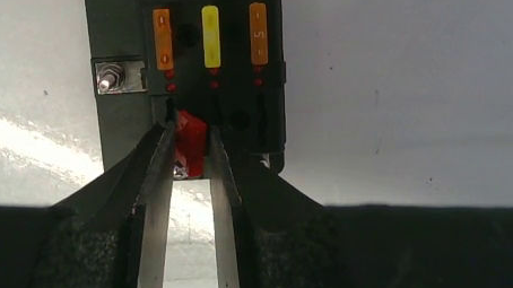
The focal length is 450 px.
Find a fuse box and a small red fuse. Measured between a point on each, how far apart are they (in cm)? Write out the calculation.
Fuse box: pixel (185, 60), depth ≈ 14.8 cm
Small red fuse: pixel (192, 133), depth ≈ 14.4 cm
Difference in the image plane ≈ 2.4 cm
Depth difference = 14.8 − 14.4 = 0.4 cm
Straight-line distance = √(difference in the image plane² + depth difference²) = √(2.4² + 0.4²) = 2.4 cm
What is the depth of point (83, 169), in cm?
17.9
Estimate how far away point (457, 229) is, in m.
0.03
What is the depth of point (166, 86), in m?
0.15
